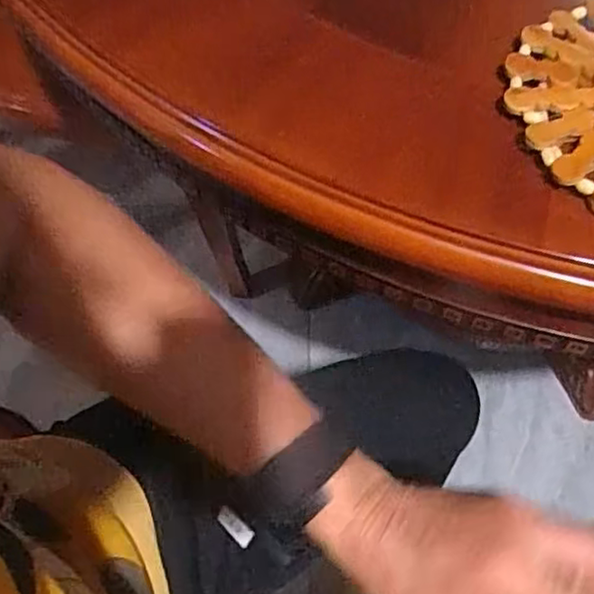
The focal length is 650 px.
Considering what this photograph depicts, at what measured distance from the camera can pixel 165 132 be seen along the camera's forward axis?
0.406m

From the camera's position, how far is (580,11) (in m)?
0.393

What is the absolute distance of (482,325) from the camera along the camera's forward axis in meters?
0.397

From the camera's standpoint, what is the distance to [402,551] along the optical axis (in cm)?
29.8

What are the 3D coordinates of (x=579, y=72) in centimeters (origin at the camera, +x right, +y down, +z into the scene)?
(16.1, -12.6, 36.5)

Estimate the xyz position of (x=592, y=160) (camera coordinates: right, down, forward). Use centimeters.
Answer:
(15.9, -7.3, 34.0)

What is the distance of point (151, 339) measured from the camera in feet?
1.085

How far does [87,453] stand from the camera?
42.9 centimetres

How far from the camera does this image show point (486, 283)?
0.350m

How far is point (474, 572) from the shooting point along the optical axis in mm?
284

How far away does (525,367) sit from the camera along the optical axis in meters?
1.042
